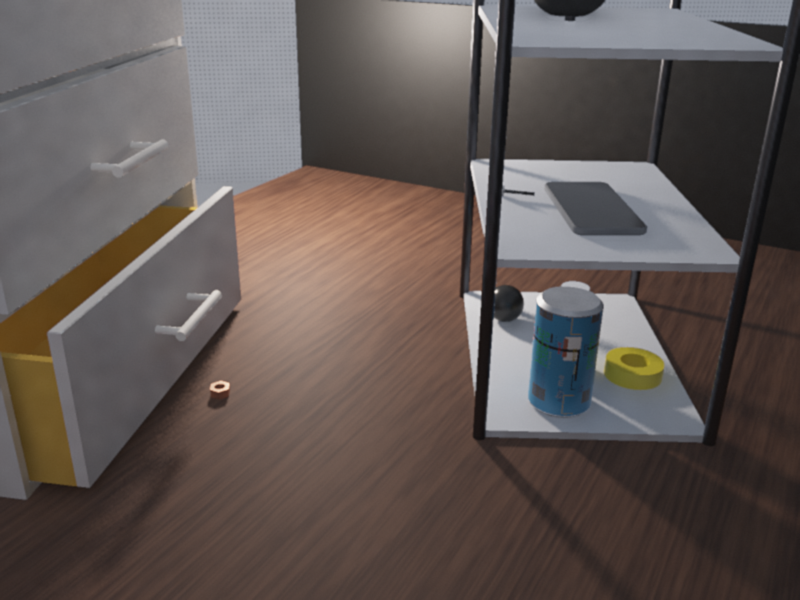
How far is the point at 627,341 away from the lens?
98.7 cm

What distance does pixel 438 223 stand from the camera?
1.381 m

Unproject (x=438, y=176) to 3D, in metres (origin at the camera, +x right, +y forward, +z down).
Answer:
(0.073, 1.548, -0.235)

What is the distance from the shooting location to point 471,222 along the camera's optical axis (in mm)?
1066

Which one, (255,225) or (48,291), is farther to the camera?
(255,225)

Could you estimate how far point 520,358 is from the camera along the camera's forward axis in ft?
3.103

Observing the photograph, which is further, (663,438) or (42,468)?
(663,438)

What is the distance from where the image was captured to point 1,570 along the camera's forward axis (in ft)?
2.111

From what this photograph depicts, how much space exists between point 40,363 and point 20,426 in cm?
7.3

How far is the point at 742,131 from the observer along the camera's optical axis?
1.259m

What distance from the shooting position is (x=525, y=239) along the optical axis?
2.557 ft

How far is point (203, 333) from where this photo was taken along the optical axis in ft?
3.128

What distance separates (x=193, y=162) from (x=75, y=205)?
0.268 meters

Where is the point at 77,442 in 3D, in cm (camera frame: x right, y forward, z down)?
(-27.8, 70.0, 12.3)

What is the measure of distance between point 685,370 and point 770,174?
317mm

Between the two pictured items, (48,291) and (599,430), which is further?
(48,291)

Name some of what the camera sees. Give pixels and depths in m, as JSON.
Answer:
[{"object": "ball", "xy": [508, 303], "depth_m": 1.001}]

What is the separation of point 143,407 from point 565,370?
0.423m
